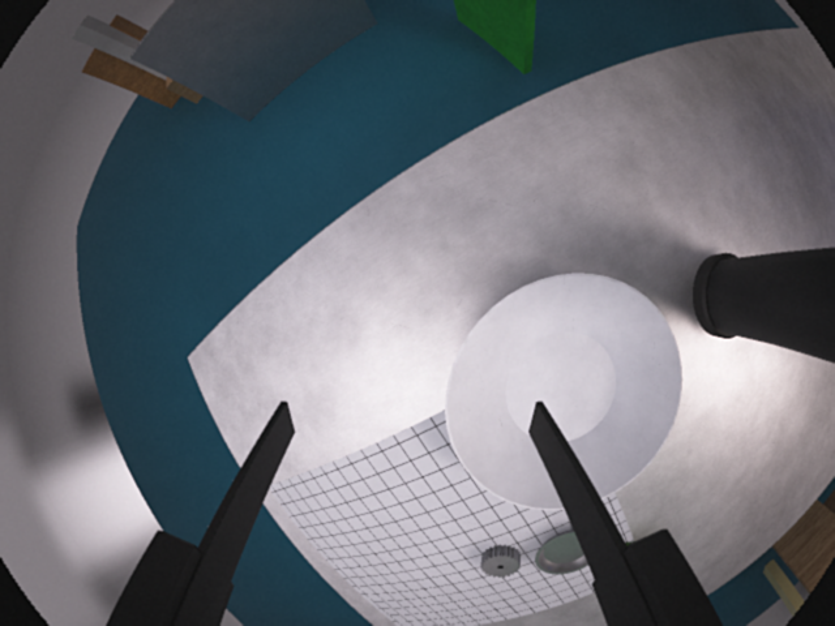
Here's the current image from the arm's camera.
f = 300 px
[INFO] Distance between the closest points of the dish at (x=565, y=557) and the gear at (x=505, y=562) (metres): 0.018
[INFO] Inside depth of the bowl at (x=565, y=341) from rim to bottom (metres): 0.047
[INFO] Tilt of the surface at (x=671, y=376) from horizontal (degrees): 45
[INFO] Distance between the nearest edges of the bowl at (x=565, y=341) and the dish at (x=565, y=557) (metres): 0.086
